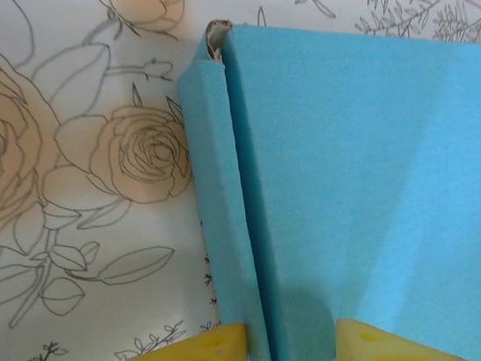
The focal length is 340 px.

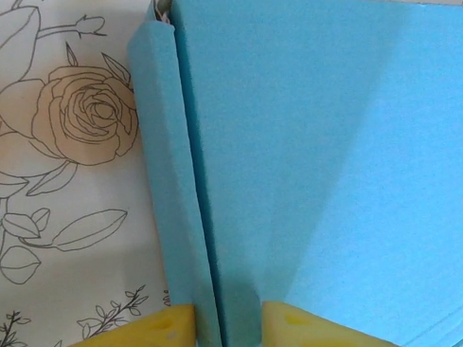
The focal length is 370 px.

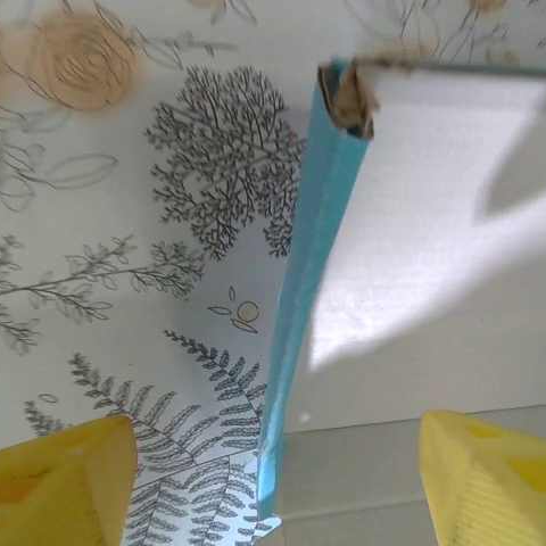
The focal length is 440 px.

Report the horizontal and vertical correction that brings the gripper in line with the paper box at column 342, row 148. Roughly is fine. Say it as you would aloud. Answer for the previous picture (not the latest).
Right three centimetres; up three centimetres
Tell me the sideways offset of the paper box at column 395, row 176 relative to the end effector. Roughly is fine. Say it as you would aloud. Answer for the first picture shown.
Right three centimetres
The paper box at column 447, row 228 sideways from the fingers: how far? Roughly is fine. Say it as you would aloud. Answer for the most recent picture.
Right six centimetres
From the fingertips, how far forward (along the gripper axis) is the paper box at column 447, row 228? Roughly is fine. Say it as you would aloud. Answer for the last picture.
Nine centimetres
